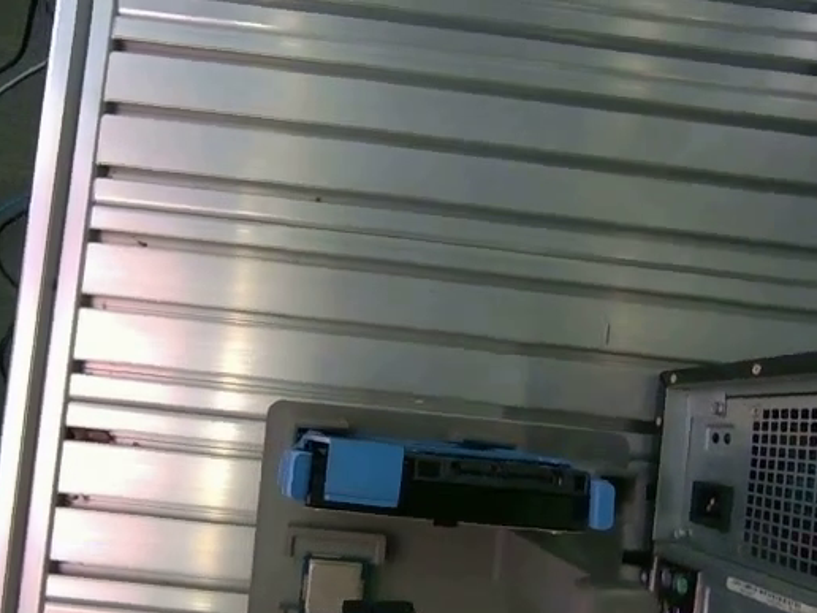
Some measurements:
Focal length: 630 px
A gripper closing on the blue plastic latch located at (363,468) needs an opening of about 3 cm.
